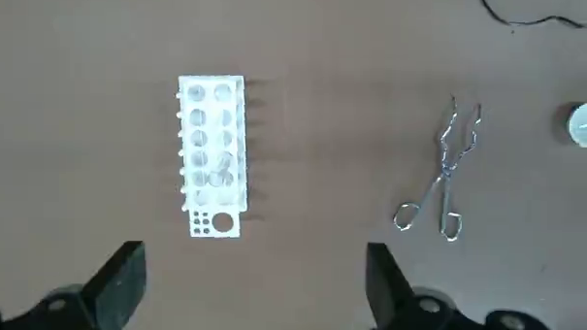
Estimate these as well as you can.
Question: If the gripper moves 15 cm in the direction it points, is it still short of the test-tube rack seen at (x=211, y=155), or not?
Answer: Yes

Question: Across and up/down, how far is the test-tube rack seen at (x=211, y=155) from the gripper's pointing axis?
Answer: 8.7 cm to the left; 3.5 cm down

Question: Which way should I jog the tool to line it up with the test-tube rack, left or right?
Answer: left

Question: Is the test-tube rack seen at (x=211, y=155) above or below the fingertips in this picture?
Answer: Above

